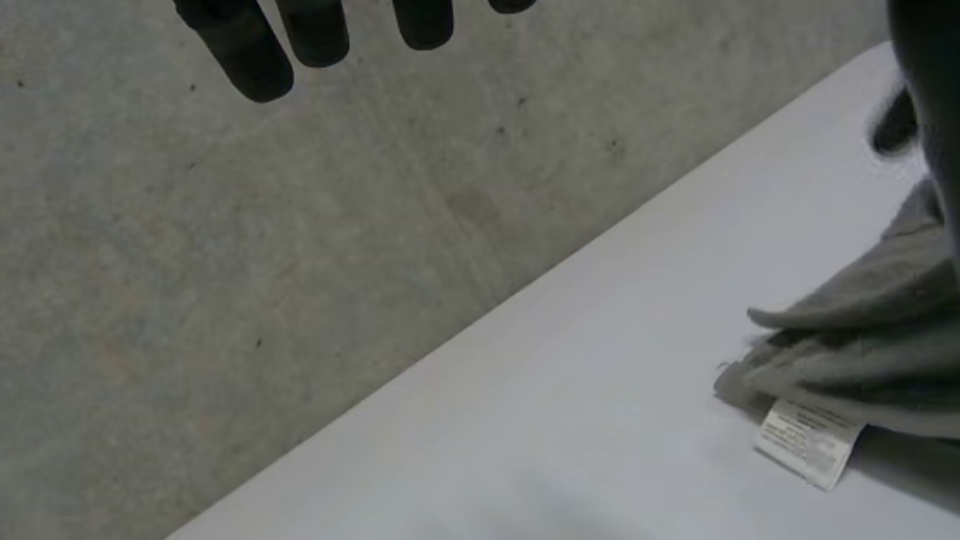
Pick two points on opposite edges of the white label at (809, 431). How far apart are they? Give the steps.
True size: about 2.8 cm
Opposite edges: (792, 469), (820, 408)
Apparent size = sqrt((820 - 792)^2 + (469 - 408)^2) = 67 px
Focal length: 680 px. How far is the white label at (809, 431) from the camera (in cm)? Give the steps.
Depth = focal length * true size / apparent size = 680 * 2.8 / 67 = 28.4 cm
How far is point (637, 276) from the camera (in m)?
0.565
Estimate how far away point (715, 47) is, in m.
0.816
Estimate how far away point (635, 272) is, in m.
0.576
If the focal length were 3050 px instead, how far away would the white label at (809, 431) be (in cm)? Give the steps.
Depth = focal length * true size / apparent size = 3050 * 2.8 / 67 = 127.5 cm
